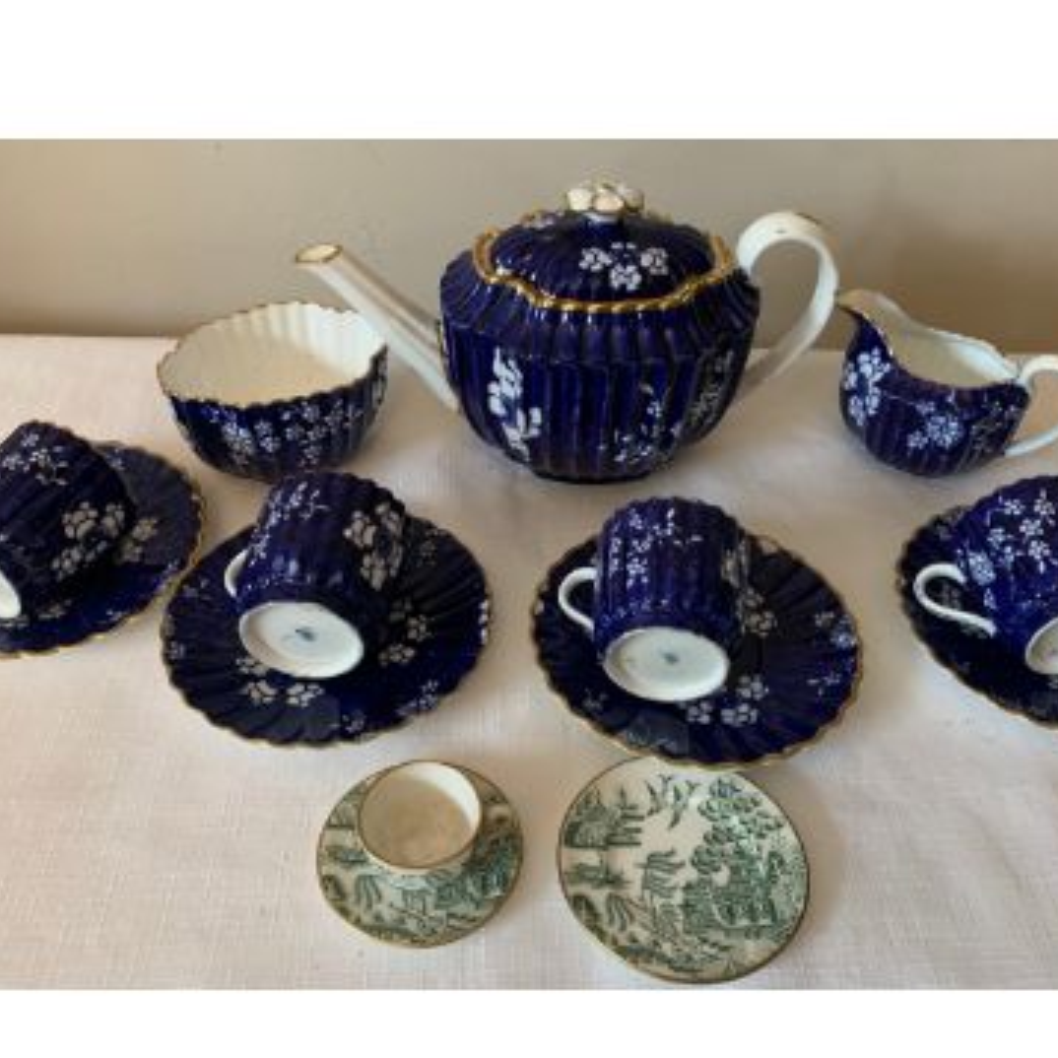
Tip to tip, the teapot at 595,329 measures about 0.24 meters.
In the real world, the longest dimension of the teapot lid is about 0.12 meters.
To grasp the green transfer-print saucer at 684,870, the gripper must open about 0.10 meters.
